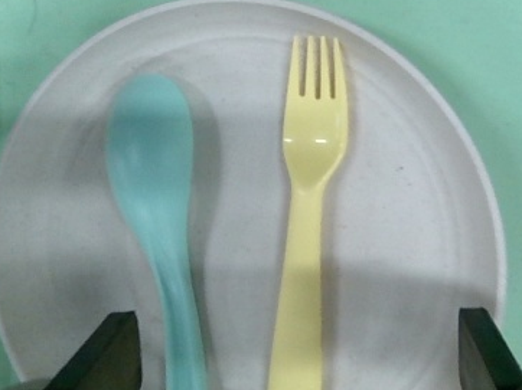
Operator: does the gripper's pointing line pass within 2 cm of the fork seen at (307,232)
(Y/N)
Robot: Y
Operator: Is the pointing axis of your fingers within 3 cm of the spoon seen at (162,189)? (Y/N)
Robot: N
Operator: Along the approach direction, how far is the spoon seen at (162,189) past the fingertips?
Robot: 5.0 cm
Operator: Forward distance along the gripper's axis, fingertips to the fork seen at (307,232)?
Robot: 5.3 cm
